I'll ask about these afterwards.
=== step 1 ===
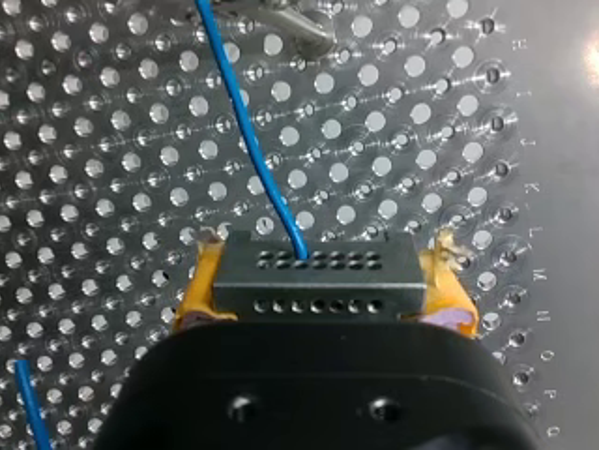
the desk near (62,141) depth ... 28.4 cm
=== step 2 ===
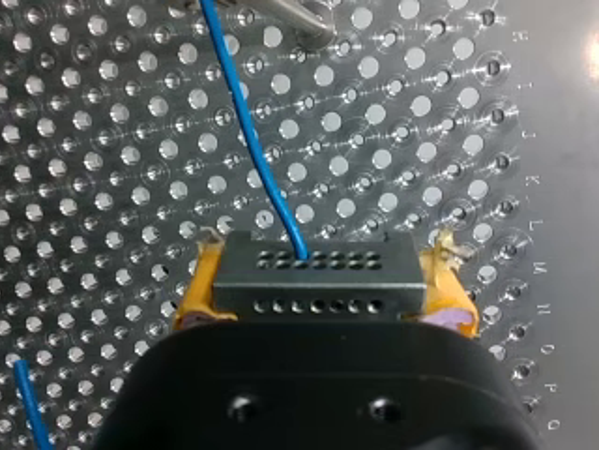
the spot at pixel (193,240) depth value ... 28.4 cm
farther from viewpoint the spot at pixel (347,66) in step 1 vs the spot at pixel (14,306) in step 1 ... the spot at pixel (14,306) in step 1
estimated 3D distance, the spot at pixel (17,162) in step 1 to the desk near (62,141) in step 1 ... 2.8 cm
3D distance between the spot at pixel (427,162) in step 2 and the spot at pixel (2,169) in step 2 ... 21.4 cm
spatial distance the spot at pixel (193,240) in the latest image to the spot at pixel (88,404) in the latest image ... 11.9 cm
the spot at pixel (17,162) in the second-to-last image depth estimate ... 29.2 cm
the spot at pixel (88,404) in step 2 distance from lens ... 32.0 cm
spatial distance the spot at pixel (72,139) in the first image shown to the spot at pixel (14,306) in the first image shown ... 10.2 cm
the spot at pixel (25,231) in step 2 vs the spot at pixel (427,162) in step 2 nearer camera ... the spot at pixel (427,162) in step 2
